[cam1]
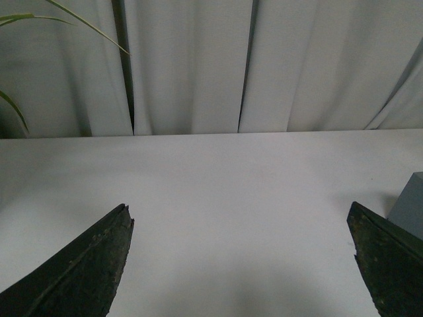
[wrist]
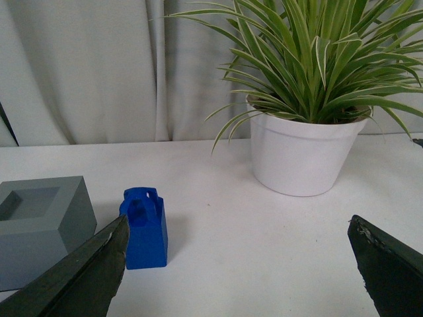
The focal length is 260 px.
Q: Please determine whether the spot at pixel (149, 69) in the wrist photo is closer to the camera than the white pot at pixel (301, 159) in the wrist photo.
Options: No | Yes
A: No
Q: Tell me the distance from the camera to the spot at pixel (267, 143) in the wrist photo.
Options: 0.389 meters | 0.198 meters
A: 0.389 meters
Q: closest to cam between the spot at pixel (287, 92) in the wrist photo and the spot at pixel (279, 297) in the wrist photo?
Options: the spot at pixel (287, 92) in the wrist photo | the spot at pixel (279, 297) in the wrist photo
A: the spot at pixel (279, 297) in the wrist photo
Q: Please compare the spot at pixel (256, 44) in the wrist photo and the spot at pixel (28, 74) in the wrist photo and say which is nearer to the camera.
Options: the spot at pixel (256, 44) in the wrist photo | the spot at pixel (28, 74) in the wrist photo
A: the spot at pixel (256, 44) in the wrist photo
